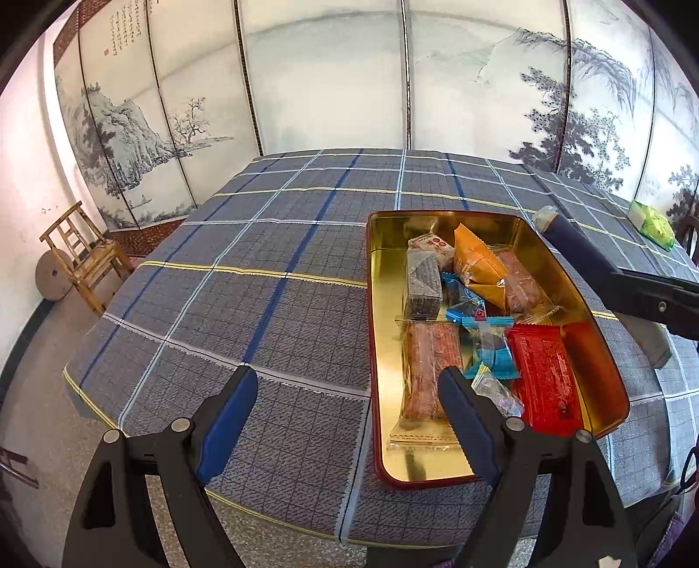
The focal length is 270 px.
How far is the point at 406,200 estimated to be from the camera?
1.235 ft

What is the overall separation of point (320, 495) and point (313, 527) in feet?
0.075

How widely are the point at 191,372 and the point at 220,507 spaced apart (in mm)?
116

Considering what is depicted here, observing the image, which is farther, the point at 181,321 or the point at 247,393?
the point at 181,321

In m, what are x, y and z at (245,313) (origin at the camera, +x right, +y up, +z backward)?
(-0.096, -0.015, -0.241)

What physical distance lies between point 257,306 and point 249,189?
33.4 cm

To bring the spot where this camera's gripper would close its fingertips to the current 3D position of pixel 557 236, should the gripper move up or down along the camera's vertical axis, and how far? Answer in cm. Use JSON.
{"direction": "up", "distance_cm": 6.7}

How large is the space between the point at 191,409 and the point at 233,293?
128 mm

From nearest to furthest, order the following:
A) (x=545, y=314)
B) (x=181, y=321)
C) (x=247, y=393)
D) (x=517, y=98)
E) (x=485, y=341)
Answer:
(x=247, y=393) < (x=485, y=341) < (x=545, y=314) < (x=181, y=321) < (x=517, y=98)

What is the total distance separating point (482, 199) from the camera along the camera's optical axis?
37.6 centimetres

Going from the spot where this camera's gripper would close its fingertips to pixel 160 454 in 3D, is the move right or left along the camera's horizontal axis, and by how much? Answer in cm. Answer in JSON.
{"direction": "left", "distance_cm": 5.3}

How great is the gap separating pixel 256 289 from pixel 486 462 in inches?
9.82

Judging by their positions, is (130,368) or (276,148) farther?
(276,148)

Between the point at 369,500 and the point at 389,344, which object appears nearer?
the point at 369,500

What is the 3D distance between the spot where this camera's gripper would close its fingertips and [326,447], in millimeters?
68

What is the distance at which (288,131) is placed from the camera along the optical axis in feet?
2.413

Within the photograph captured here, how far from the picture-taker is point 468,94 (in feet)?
1.758

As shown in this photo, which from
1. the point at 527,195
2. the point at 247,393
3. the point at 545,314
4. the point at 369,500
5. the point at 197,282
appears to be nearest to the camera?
the point at 247,393

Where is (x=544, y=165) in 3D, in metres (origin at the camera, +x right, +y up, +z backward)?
(0.616, 0.415, -0.600)

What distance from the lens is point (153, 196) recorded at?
1.055 m

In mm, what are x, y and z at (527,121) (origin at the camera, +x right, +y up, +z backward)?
(525, 515, -528)

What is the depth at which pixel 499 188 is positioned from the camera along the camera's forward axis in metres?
0.411

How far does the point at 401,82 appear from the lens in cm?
56.2

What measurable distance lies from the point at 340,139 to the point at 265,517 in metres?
0.875

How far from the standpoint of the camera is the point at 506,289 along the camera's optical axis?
21.1 cm

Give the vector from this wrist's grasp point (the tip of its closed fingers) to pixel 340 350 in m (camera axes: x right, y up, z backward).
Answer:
(-0.006, -0.007, -0.077)

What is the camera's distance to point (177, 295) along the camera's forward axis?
27.0cm
